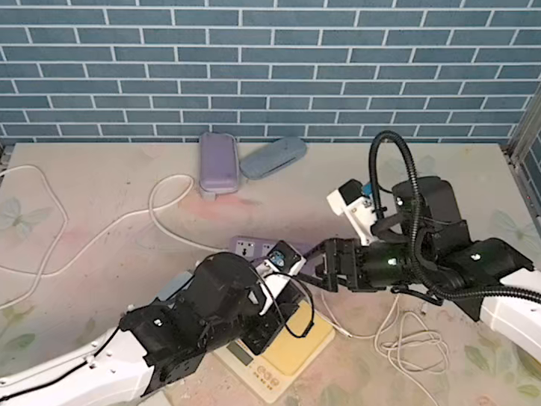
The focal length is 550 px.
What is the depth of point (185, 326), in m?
0.62
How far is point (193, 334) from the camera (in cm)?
61.0
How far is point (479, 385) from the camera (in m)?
0.90
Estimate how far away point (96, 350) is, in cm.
53.7
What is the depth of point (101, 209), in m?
1.13
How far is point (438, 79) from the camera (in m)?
1.13
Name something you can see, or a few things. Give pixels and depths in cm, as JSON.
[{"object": "tangled white usb cable", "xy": [416, 348], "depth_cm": 93.1}]
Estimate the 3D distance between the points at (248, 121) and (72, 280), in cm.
50.3
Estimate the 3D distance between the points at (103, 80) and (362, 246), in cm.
67.5
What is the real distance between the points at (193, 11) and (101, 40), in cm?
19.2
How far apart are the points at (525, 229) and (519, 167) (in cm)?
23.4
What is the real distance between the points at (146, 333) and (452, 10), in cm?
81.4
